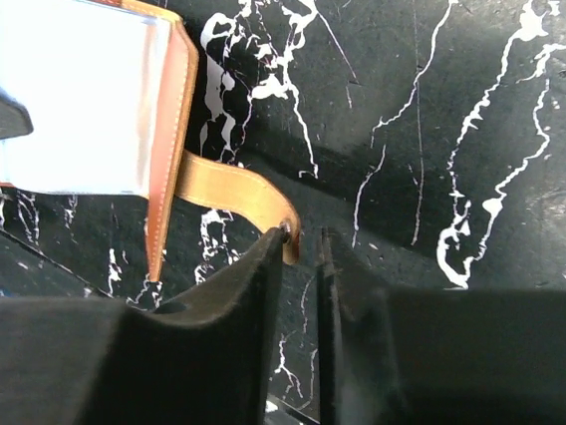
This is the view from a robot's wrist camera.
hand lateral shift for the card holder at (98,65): left 9.3 centimetres
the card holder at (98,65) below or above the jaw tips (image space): above
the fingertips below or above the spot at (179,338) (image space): above
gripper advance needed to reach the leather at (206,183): 3.9 centimetres
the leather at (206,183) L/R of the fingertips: left
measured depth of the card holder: 18.0 centimetres
